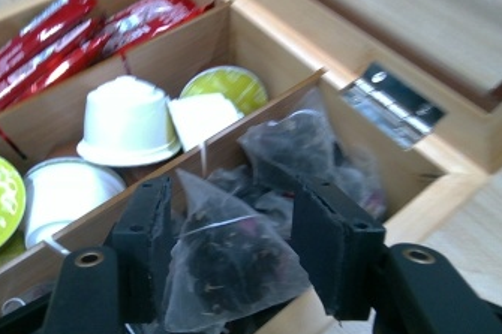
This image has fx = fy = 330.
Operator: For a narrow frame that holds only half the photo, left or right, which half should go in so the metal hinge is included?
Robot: Right.
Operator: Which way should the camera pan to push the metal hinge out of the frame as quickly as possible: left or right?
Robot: Left.
